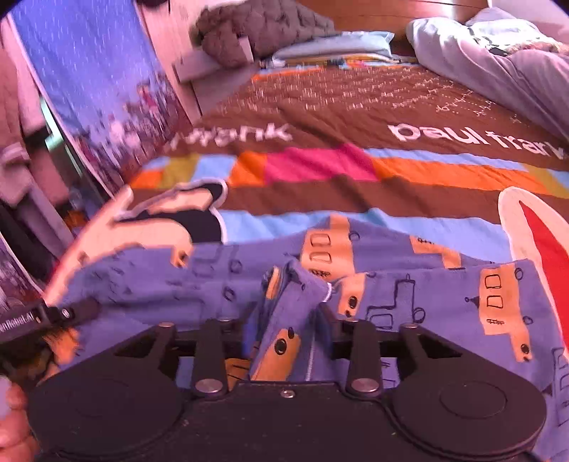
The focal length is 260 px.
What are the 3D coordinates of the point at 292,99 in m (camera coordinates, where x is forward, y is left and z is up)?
(0.608, -0.012, 0.371)

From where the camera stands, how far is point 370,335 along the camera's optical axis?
0.080 m

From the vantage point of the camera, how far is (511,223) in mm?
213

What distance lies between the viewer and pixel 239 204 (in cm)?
30.4

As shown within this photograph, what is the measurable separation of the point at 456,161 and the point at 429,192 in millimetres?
105

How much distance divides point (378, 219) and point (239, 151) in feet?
0.885

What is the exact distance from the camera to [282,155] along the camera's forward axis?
0.382m

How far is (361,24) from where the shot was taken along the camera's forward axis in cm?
115.4

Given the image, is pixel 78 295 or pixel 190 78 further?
pixel 190 78

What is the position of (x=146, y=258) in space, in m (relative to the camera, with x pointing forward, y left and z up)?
(0.210, 0.124, -0.013)

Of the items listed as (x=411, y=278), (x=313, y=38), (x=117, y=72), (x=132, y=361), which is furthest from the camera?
(x=313, y=38)

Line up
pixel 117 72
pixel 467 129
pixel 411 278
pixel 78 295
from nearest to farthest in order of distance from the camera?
pixel 411 278 → pixel 78 295 → pixel 467 129 → pixel 117 72

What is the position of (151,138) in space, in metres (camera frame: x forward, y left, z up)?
(0.890, 0.538, 0.419)

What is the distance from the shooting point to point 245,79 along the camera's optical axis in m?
1.172

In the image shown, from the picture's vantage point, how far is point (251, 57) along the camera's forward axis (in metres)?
1.057

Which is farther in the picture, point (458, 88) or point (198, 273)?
point (458, 88)

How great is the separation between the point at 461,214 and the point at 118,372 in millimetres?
299

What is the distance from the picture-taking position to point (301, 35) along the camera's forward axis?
105.7 cm

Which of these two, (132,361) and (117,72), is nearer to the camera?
(132,361)

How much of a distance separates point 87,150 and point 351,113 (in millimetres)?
790

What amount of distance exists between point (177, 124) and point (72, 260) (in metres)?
0.996

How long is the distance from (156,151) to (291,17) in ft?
3.575

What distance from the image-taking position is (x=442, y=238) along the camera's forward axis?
8.57 inches
